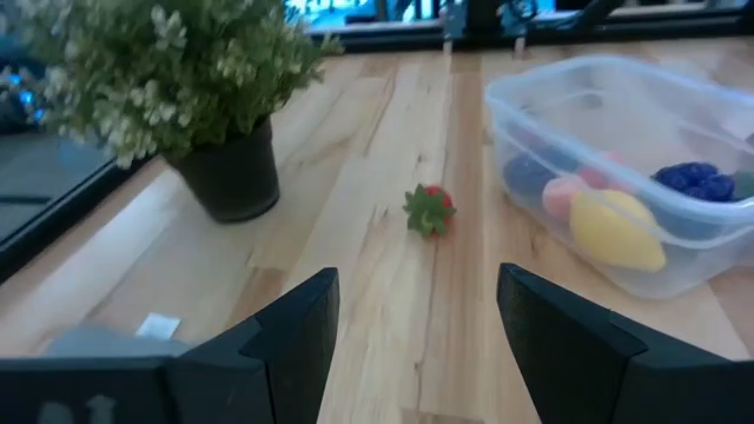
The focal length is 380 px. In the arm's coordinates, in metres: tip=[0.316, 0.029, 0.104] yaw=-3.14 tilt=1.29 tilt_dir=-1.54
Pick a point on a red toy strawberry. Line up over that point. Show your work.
Red toy strawberry: at (430, 210)
Where the gripper would land: below the image
Offset right in the image ≈ 0.017 m
Offset up in the image ≈ 0.146 m
Image right, in the arm's axes = (cos(yaw), sin(yaw)) = (cos(-3.14), sin(-3.14)) = (-1.000, -0.002)
Image up, in the arm's axes = (-sin(yaw), cos(yaw)) = (0.002, -1.000)
Move = offset right * image right + offset up * image up = 0.017 * (-1.000, -0.002) + 0.146 * (0.002, -1.000) = (-0.017, -0.146) m
Target = tip + move = (0.316, 0.029) + (-0.017, -0.146) = (0.299, -0.117) m
Distance to move = sqrt((-0.017)^2 + (-0.146)^2) = 0.147 m
Lined up already (within 0.02 m)? 0.147 >= 0.02, so no
